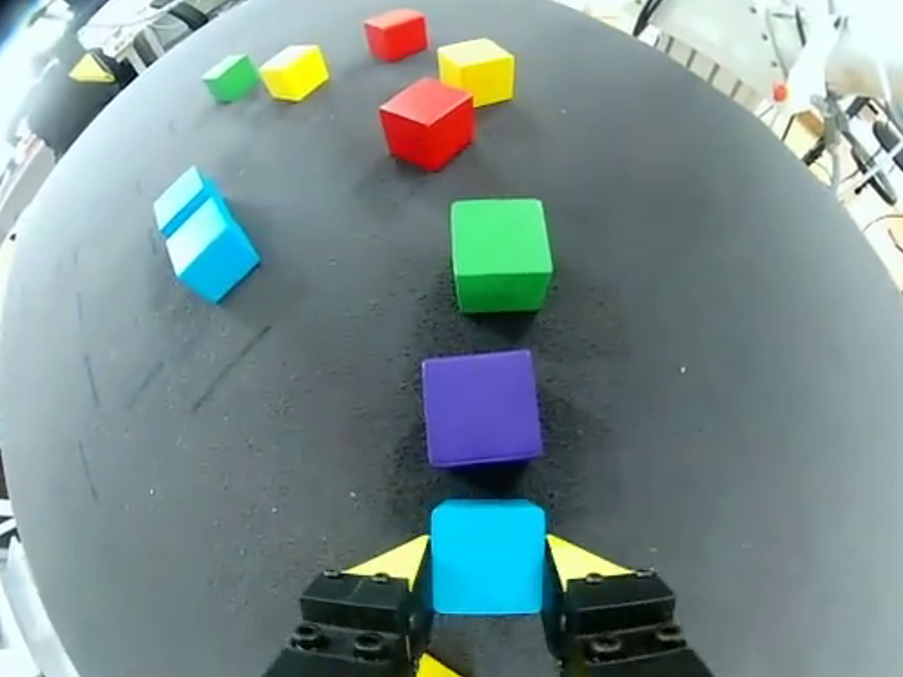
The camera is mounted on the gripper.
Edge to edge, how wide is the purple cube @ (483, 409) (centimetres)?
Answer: about 3.0 cm
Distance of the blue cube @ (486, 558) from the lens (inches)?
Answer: about 3.9 in
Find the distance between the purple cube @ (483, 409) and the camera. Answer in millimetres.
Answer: about 101 mm
